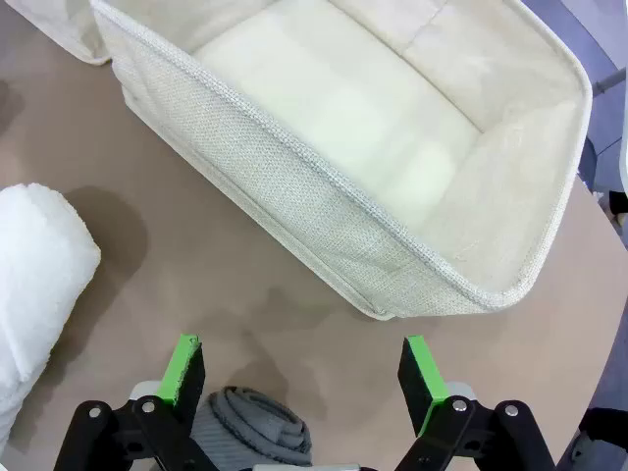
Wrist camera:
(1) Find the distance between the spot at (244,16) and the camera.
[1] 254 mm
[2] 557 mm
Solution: 1
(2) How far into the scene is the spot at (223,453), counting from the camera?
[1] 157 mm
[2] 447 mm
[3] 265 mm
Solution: 1
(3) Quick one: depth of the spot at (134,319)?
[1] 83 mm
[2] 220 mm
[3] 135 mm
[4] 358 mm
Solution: 2
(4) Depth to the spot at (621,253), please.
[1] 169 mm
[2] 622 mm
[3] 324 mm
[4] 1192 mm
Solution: 3
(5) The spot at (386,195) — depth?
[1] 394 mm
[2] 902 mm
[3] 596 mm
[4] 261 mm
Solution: 4
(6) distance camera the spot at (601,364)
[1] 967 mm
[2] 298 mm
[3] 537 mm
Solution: 2
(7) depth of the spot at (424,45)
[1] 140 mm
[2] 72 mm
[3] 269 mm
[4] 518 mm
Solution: 3
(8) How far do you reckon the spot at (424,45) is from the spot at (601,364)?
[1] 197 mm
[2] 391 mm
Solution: 2
